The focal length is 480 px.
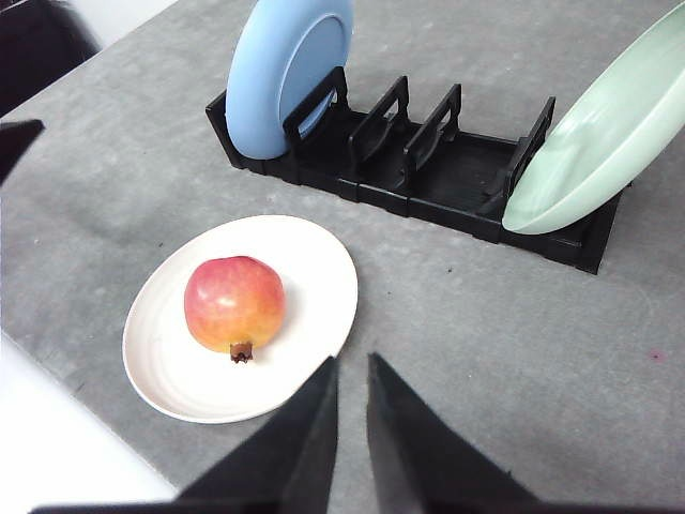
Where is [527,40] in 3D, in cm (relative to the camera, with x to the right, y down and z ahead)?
(22.5, -27.6, 62.4)

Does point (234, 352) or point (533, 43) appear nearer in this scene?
point (234, 352)

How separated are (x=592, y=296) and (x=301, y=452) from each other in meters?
0.36

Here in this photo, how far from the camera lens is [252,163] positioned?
0.55 metres

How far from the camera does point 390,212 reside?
0.48m

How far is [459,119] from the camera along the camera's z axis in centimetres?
54.9

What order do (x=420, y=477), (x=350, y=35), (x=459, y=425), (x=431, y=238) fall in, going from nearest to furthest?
(x=420, y=477) < (x=459, y=425) < (x=431, y=238) < (x=350, y=35)

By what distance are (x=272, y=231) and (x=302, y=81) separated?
149 mm

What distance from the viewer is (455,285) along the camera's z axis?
0.41 m

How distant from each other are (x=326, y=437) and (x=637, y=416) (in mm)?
299

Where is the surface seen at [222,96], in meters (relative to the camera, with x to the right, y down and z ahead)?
(-0.138, -0.169, 0.517)

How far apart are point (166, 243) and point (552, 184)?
38.1 cm

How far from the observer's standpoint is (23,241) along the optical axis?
0.56 m

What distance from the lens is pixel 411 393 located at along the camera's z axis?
0.333ft

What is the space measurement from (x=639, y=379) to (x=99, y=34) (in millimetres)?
1754

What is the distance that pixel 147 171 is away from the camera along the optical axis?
599mm

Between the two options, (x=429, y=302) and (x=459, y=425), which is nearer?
(x=459, y=425)

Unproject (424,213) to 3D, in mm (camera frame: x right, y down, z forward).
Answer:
(69, -40, 457)

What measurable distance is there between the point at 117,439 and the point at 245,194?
0.895ft

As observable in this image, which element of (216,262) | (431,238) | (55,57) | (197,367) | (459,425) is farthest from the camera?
(55,57)

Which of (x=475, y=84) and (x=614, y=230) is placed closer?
(x=614, y=230)

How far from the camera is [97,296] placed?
0.48 meters

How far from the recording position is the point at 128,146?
0.65m
